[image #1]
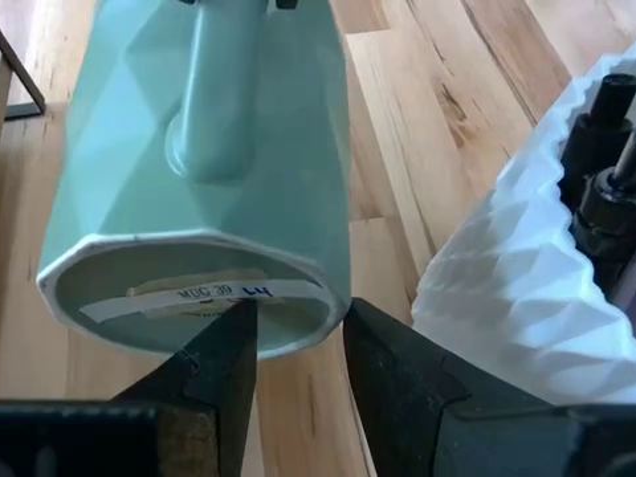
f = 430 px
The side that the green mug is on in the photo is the left.
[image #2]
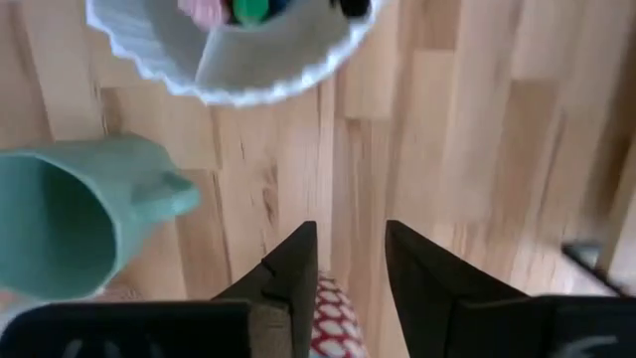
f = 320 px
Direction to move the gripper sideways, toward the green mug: left.
